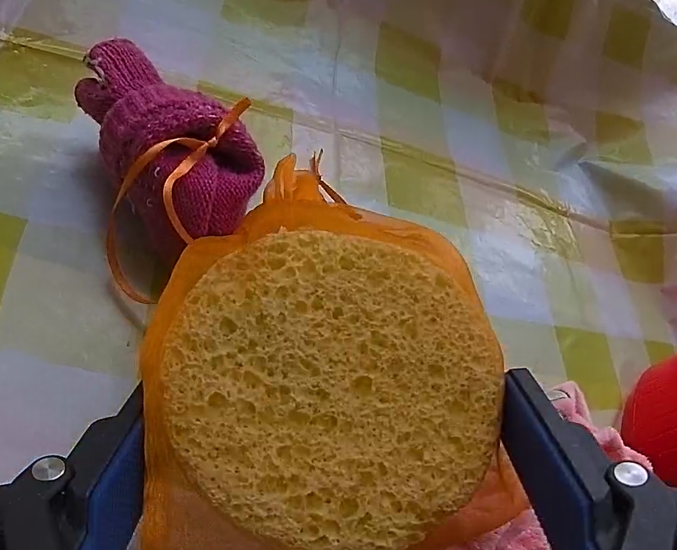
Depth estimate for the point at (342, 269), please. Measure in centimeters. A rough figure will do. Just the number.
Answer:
10
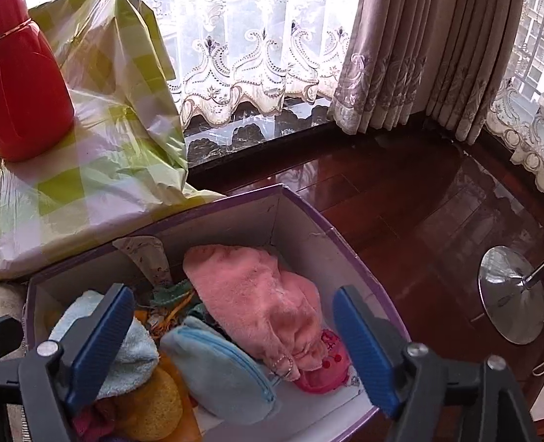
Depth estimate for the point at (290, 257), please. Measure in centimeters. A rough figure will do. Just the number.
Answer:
37
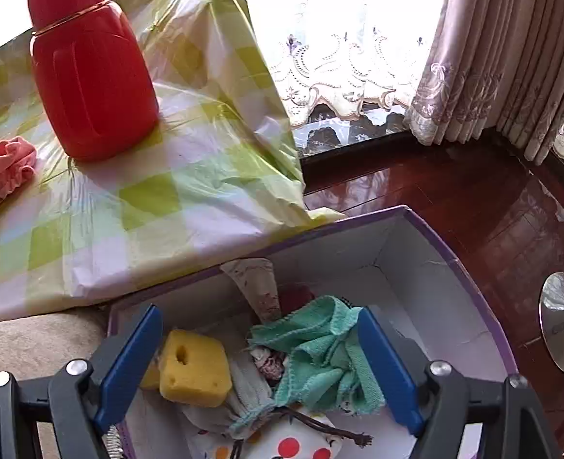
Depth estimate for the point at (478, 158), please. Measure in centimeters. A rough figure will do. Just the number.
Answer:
130
